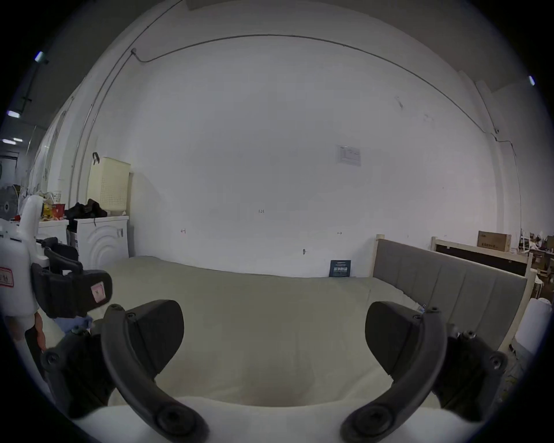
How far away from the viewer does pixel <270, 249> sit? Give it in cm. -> 121.6
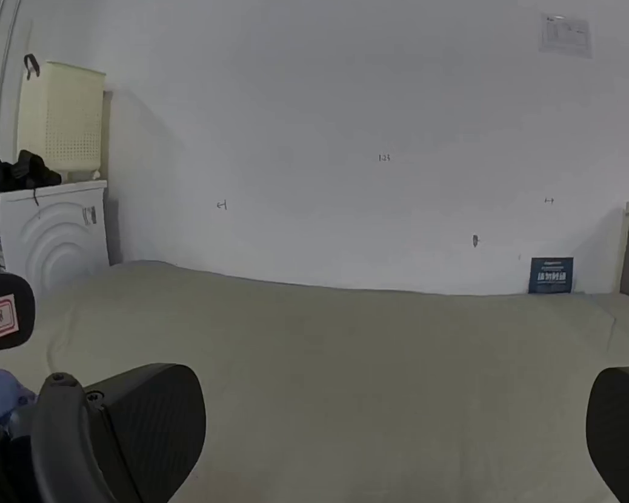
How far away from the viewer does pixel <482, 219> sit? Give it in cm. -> 110.1
